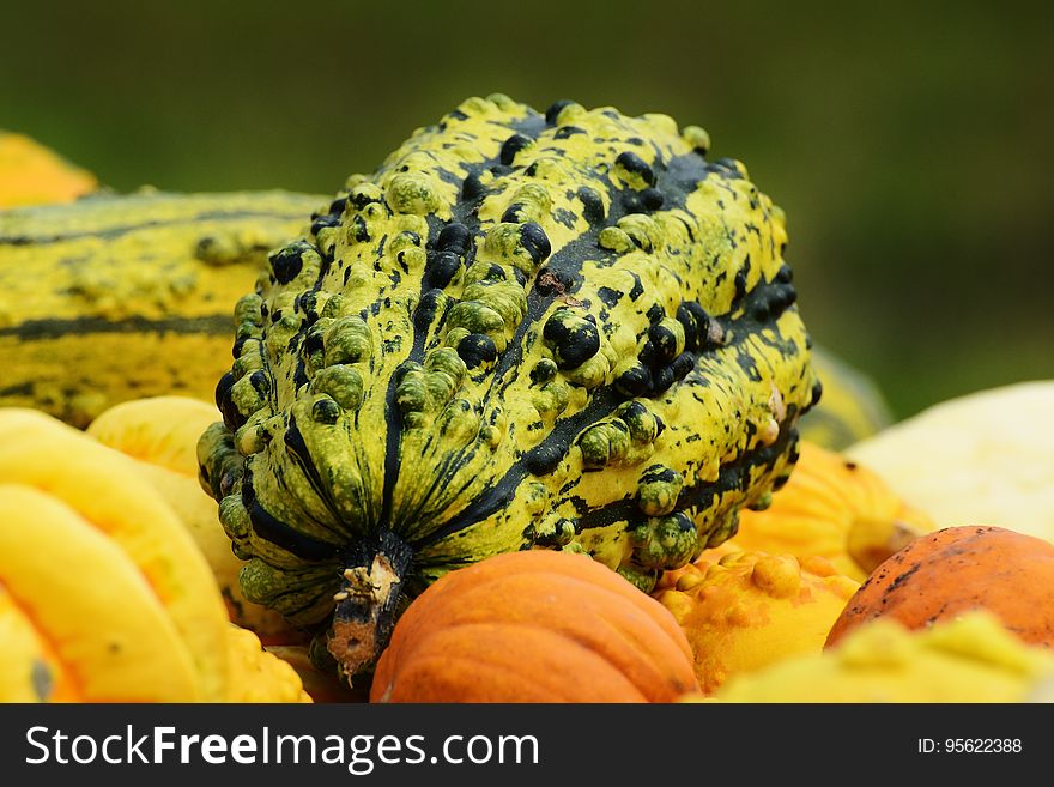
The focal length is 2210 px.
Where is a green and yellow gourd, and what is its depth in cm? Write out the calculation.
Location: (506, 368)
Edges: (223, 512), (783, 229)
Size in the image = sqrt((783 - 223)**2 + (512 - 229)**2) = 627 px
Real size ~ 13.2 cm
Distance from the camera = focal length * real size / size in the image = 2210 * 13.2 / 627 = 46.5 cm
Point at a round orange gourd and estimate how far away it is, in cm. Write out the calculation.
Location: (535, 639)
Edges: (392, 639), (684, 636)
Size in the image = sqrt((684 - 392)**2 + (639 - 636)**2) = 292 px
Real size ~ 5.3 cm
Distance from the camera = focal length * real size / size in the image = 2210 * 5.3 / 292 = 40.1 cm
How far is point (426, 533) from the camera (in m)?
0.44
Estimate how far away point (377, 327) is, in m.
0.45
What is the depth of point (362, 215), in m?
0.47
